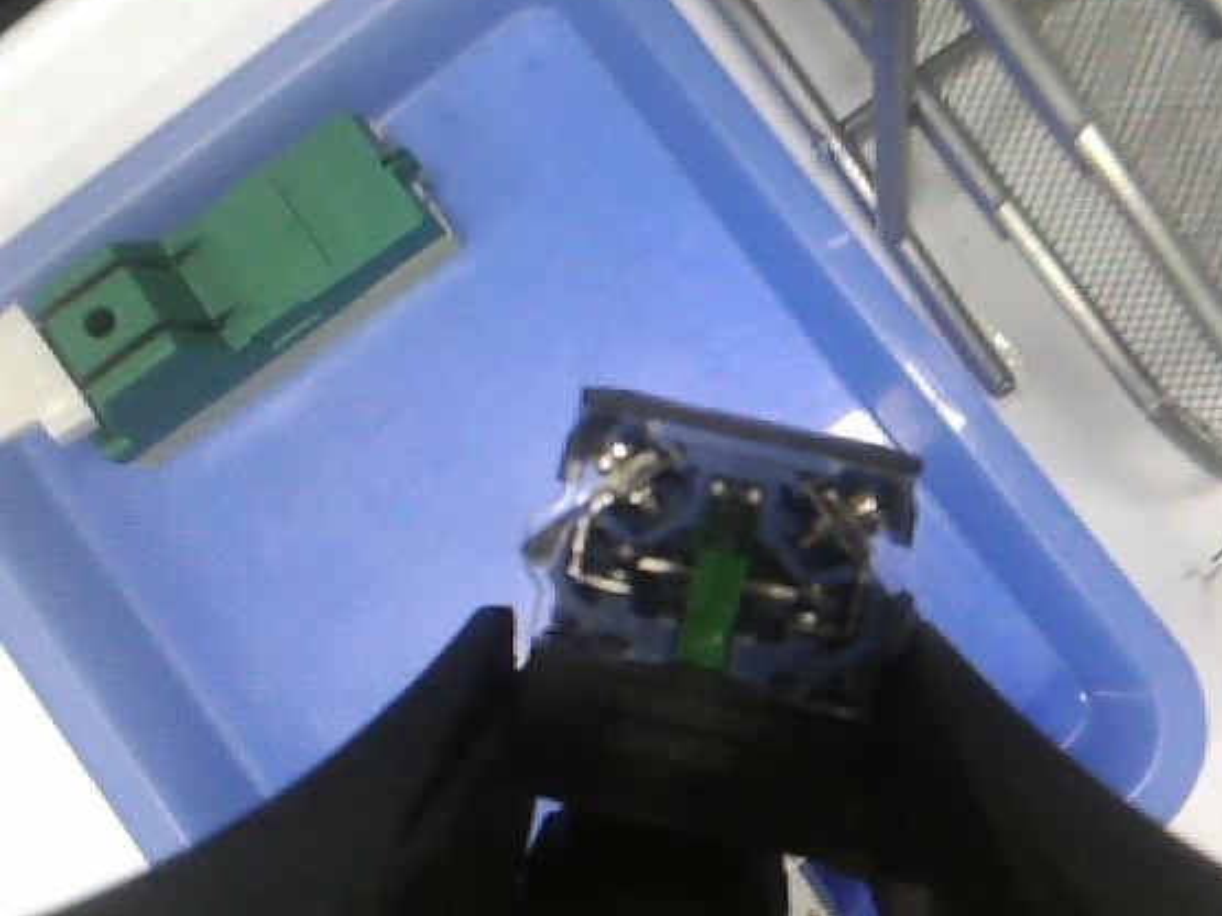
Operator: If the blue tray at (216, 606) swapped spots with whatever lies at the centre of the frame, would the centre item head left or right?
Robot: left
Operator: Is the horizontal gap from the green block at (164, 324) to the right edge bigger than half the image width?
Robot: yes
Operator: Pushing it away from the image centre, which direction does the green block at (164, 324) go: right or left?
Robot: left
